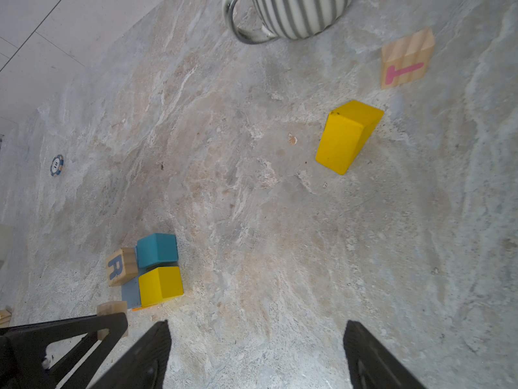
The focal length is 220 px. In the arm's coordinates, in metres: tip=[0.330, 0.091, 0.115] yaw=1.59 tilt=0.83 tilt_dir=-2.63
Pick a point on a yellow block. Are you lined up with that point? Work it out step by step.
Yellow block: pixel (348, 136)
Going straight down, the gripper lands at: (309, 301)
Offset right in the picture ≈ 0.044 m
Offset up in the picture ≈ 0.117 m
Picture right, in the arm's axes = (cos(yaw), sin(yaw)) = (cos(1.59), sin(1.59)) = (-0.019, 1.000)
Picture up, in the arm's axes = (-sin(yaw), cos(yaw)) = (-1.000, -0.019)
Move = offset right · picture right + offset up · picture up = 0.044 · (-0.019, 1.000) + 0.117 · (-1.000, -0.019) = (-0.118, 0.042) m
New position = tip + move = (0.330, 0.091) + (-0.118, 0.042) = (0.212, 0.133) m
Distance to move = √((-0.118)² + 0.042²) = 0.125 m
Lined up (within 0.02 m)? 0.125 ≥ 0.02, so no
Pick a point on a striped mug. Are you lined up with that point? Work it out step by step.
Striped mug: pixel (295, 16)
Going straight down, the gripper lands at: (309, 301)
Offset right in the picture ≈ 0.014 m (as if seen from straight overhead; perspective puts the point's pixel left of the landing spot)
Offset up in the picture ≈ 0.219 m
Picture right, in the arm's axes = (cos(yaw), sin(yaw)) = (cos(1.59), sin(1.59)) = (-0.019, 1.000)
Picture up, in the arm's axes = (-sin(yaw), cos(yaw)) = (-1.000, -0.019)
Move = offset right · picture right + offset up · picture up = 0.014 · (-0.019, 1.000) + 0.219 · (-1.000, -0.019) = (-0.219, 0.010) m
New position = tip + move = (0.330, 0.091) + (-0.219, 0.010) = (0.111, 0.101) m
Distance to move = √((-0.219)² + 0.010²) = 0.219 m
Lined up (within 0.02 m)? 0.219 ≥ 0.02, so no
